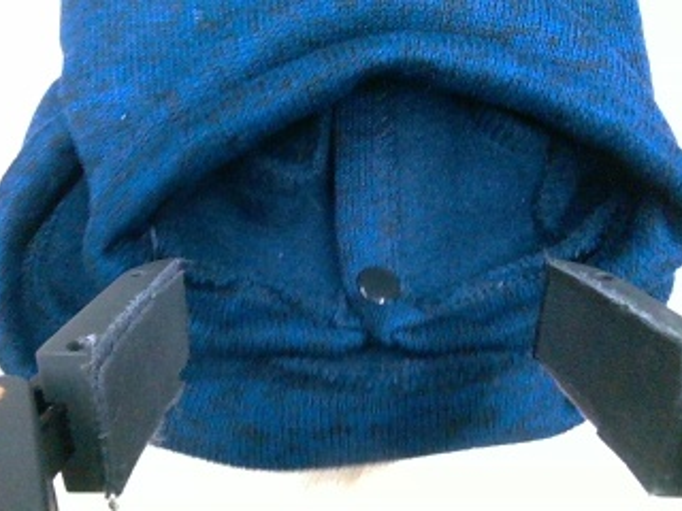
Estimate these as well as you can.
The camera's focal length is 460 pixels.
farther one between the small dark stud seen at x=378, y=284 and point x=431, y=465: point x=431, y=465
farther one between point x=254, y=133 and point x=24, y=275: point x=24, y=275
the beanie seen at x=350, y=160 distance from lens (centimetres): 11.8
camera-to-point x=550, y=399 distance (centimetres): 11.7
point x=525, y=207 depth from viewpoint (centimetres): 12.6
